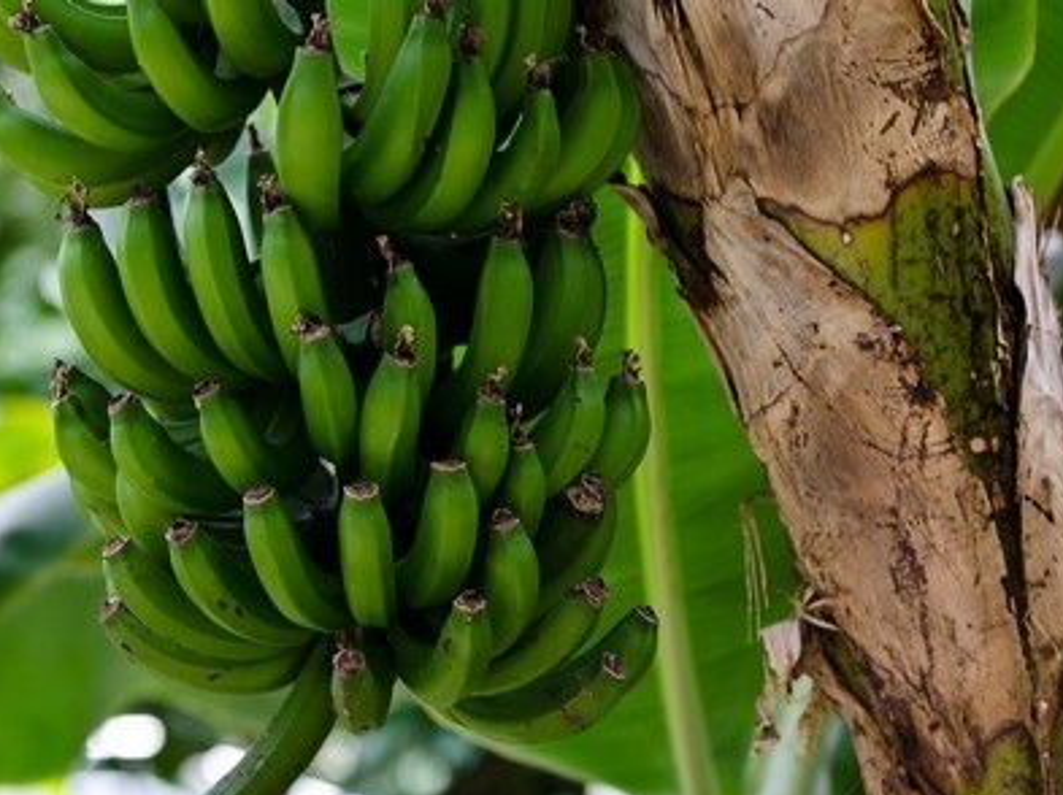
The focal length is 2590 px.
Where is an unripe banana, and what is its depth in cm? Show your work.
Position in the image: (228, 279)
Opposite edges: (196, 160), (261, 377)
Size in the image = √((261 − 196)² + (377 − 160)²) = 227 px
Physical size ≈ 13.5 cm
Distance from the camera = focal length × physical size ÷ size in the image = 2590 × 13.5 ÷ 227 = 154.0 cm
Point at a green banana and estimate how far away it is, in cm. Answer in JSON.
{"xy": [60, 144], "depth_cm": 160.2}
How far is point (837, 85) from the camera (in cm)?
156.4
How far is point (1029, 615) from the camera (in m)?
1.596
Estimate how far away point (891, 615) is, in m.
1.609
